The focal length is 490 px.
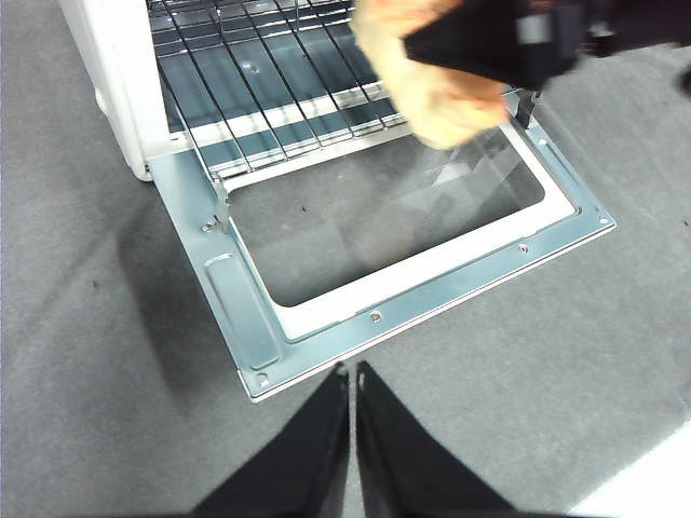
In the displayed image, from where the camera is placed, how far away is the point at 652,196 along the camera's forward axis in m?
0.447

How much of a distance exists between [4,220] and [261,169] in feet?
0.539

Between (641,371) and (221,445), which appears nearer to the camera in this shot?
(221,445)

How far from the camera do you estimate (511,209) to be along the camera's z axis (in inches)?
15.92

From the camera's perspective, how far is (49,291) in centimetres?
30.0

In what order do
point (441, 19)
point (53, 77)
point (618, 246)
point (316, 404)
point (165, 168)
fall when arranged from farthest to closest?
point (618, 246)
point (53, 77)
point (165, 168)
point (441, 19)
point (316, 404)

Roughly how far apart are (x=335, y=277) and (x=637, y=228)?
274 millimetres

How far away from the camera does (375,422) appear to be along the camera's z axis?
0.088 metres

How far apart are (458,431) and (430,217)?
6.26 inches

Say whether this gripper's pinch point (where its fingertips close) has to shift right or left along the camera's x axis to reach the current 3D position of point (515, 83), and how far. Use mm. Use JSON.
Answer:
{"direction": "right", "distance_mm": 79}

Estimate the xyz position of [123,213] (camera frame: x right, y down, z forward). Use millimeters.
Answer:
(-155, -31, 331)

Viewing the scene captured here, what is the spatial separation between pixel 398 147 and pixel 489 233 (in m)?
0.114

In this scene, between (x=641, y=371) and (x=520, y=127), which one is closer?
(x=641, y=371)

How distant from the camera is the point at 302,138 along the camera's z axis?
34.5cm

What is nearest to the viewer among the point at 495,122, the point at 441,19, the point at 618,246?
the point at 441,19

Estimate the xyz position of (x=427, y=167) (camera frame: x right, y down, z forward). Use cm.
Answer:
(6.1, -7.6, 40.5)

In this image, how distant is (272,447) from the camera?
81 mm

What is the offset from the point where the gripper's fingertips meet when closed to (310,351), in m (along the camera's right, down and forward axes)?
(-0.024, 0.025, 0.145)

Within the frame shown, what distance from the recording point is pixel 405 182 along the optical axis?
394 millimetres

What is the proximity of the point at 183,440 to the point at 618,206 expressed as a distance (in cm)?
39.2

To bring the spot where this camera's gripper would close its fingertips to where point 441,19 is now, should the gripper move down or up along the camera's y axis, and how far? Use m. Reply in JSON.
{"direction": "up", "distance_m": 0.147}

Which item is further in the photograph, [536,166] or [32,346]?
[536,166]

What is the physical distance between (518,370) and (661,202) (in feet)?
0.761

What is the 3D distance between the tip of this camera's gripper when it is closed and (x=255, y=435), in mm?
185

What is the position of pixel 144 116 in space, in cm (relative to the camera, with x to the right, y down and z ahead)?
(-11.6, -7.9, 27.2)

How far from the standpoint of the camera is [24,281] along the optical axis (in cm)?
29.9

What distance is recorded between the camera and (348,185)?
0.380 m
